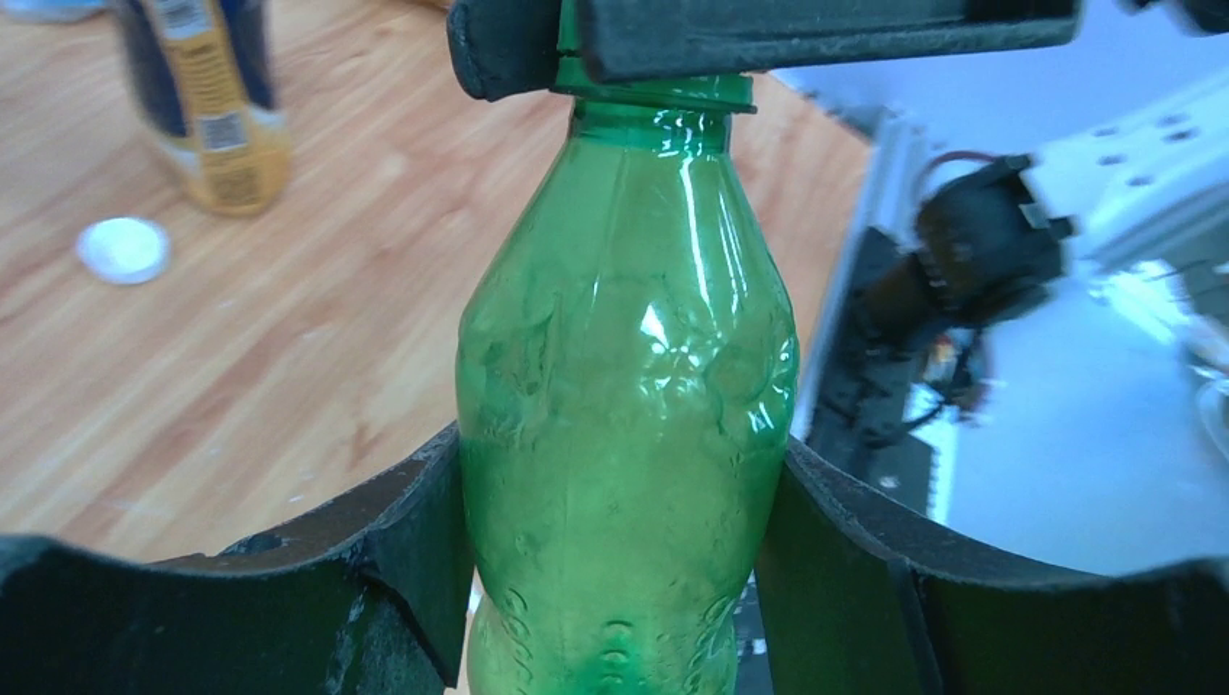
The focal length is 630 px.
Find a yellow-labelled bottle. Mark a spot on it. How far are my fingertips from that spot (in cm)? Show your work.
Where the fingertips would meet: at (619, 426), depth ≈ 14.9 cm
Yellow-labelled bottle: at (210, 109), depth ≈ 26.1 cm
Ahead = object depth − fingertip depth = 26.1 − 14.9 = 11.2 cm
Right of the fingertips ≈ -17.3 cm
Down from the fingertips ≈ -12.0 cm
Straight-line distance = √(ahead² + right² + down²) = √(11.2² + (-17.3)² + (-12.0)²) = 23.8 cm
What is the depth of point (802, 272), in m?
0.487
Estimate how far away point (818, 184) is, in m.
0.551
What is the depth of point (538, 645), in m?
0.111
